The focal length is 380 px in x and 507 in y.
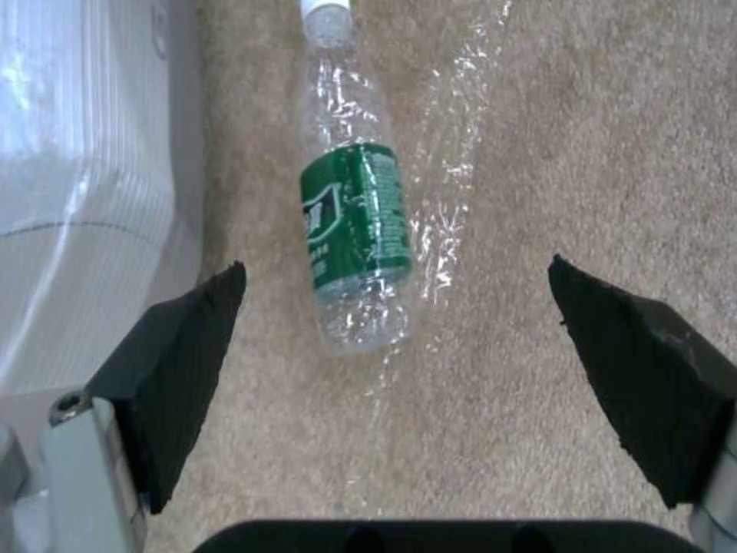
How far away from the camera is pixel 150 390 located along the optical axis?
8.2 cm

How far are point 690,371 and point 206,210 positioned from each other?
0.29m

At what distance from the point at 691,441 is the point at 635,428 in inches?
0.54

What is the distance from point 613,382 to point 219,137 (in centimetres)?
28.0

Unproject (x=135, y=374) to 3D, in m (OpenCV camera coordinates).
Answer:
(-0.051, 0.017, 0.083)

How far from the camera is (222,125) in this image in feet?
0.95

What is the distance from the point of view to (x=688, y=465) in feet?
0.25

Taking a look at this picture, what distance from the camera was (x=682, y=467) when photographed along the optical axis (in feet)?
0.25

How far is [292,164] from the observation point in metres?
0.28

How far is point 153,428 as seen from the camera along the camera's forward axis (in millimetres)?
81

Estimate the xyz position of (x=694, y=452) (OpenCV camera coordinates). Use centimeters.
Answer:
(6.5, 2.6, 7.4)

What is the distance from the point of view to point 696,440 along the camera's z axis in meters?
0.07

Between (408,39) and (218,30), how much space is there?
0.15m

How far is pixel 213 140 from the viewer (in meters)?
0.29

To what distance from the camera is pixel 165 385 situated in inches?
3.44

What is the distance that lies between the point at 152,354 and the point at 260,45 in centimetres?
24.8

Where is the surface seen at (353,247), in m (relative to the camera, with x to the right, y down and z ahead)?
(-0.008, -0.012, 0.221)

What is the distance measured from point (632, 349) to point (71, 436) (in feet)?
0.39

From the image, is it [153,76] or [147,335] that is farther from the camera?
[153,76]
